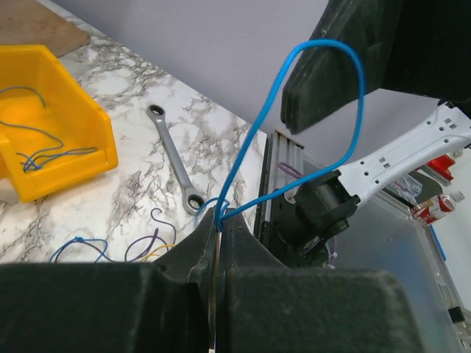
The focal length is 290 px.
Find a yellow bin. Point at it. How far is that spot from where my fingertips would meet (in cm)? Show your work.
Where the fingertips would meet: at (225, 216), depth ≈ 14.9 cm
Yellow bin: at (71, 115), depth ≈ 38.8 cm
Ahead = object depth − fingertip depth = 38.8 − 14.9 = 23.9 cm
Right of the fingertips ≈ -22.0 cm
Down from the fingertips ≈ -10.6 cm
Total distance = √(ahead² + right² + down²) = √(23.9² + (-22.0)² + (-10.6)²) = 34.2 cm
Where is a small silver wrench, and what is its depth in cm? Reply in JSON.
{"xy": [156, 112], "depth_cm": 54.0}
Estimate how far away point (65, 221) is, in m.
0.335
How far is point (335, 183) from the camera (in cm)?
42.3
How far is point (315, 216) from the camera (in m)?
0.424
